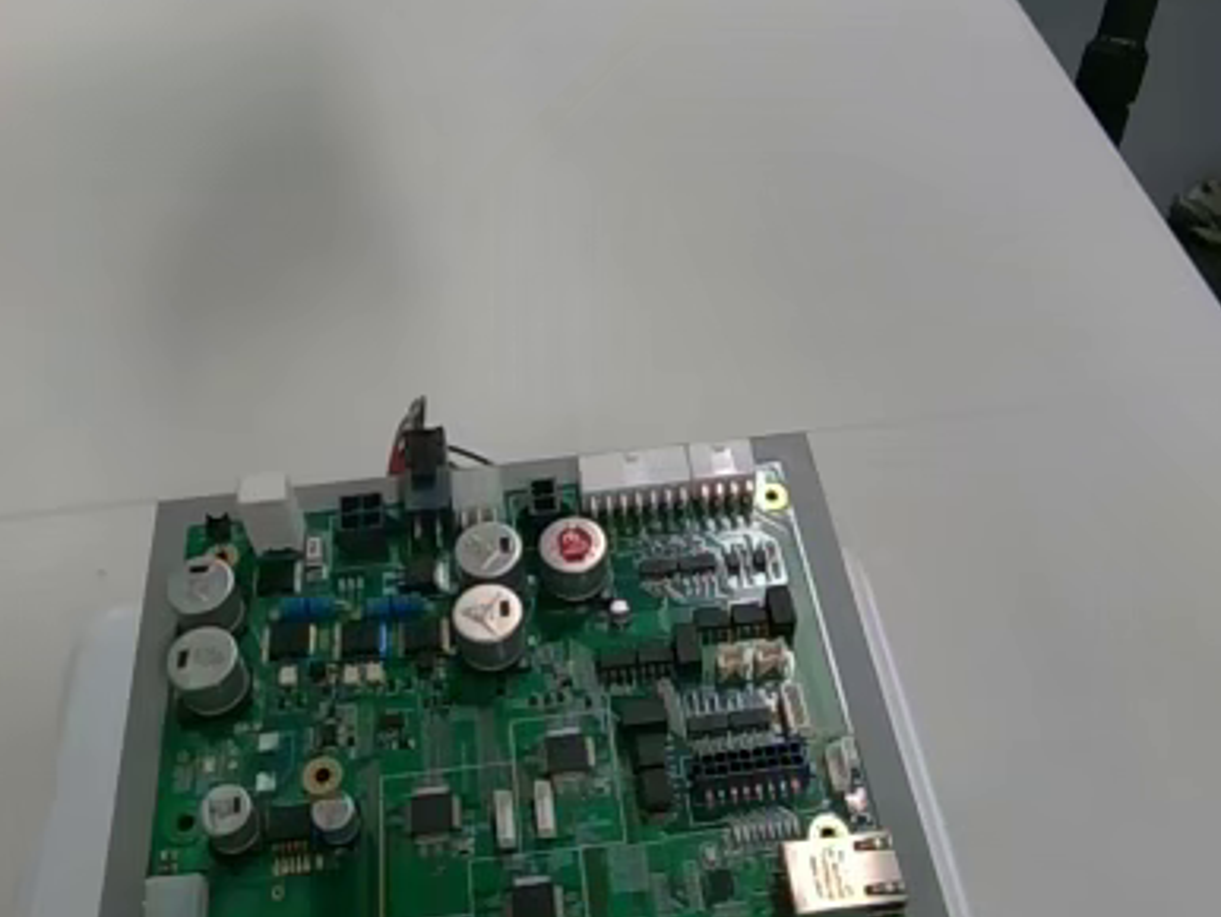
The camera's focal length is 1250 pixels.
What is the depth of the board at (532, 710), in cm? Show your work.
True span ≈ 17.0 cm
Opposite edges: (160, 760), (834, 671)
Apparent span = √((834 − 160)² + (760 − 671)²) = 680 px
Depth = focal length × true span ÷ apparent span = 1250 × 17.0 ÷ 680 = 31.2 cm
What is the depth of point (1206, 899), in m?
0.41
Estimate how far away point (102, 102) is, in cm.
76.7
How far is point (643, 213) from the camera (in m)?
0.68
